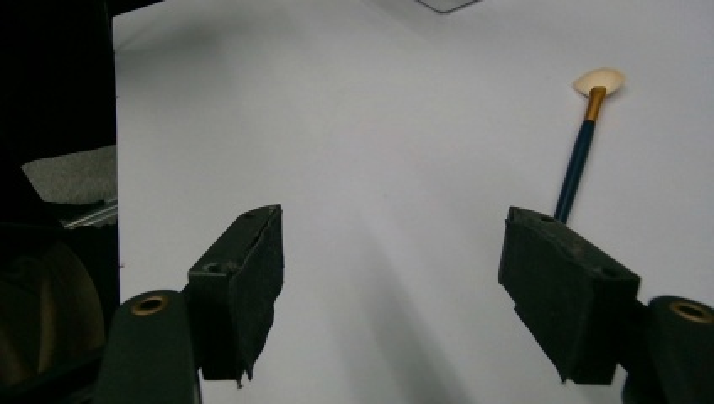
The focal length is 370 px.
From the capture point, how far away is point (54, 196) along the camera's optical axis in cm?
121.8

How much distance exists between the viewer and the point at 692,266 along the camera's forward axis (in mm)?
154

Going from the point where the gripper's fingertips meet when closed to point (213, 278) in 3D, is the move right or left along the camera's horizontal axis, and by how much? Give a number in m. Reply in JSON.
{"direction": "left", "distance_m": 0.036}

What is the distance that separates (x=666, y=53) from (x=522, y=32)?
0.09m

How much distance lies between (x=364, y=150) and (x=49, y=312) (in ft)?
0.94

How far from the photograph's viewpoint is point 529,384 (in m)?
0.14

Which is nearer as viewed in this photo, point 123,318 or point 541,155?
point 123,318

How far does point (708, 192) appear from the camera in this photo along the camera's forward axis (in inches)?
6.84

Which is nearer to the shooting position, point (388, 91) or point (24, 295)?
point (388, 91)

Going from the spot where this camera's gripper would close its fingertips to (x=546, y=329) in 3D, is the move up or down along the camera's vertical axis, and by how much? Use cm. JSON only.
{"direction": "down", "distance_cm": 1.9}

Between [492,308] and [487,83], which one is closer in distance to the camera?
[492,308]

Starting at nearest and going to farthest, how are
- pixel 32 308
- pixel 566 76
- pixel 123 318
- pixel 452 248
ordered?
pixel 123 318
pixel 452 248
pixel 566 76
pixel 32 308

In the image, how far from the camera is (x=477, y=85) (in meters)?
0.26

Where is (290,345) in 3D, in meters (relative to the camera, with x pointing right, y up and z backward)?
(-0.029, -0.064, -0.163)

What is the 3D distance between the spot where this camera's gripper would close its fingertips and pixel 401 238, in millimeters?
78

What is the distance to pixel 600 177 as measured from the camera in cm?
19.0

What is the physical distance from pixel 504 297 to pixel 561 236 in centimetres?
8.8

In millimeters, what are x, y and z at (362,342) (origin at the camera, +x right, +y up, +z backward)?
(3, -61, -159)

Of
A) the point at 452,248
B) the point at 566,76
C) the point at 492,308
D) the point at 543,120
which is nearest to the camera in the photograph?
the point at 492,308

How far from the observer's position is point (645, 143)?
0.650ft

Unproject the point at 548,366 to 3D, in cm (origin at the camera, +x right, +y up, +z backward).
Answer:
(7.4, -6.3, -14.0)

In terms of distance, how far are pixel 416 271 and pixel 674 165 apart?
0.14m

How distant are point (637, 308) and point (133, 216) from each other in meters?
0.26

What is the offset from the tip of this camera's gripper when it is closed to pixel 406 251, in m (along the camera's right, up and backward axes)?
(0.016, -0.016, -0.071)

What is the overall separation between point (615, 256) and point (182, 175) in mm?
255

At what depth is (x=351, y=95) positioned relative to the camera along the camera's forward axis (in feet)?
0.91

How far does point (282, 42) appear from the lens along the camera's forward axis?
350mm
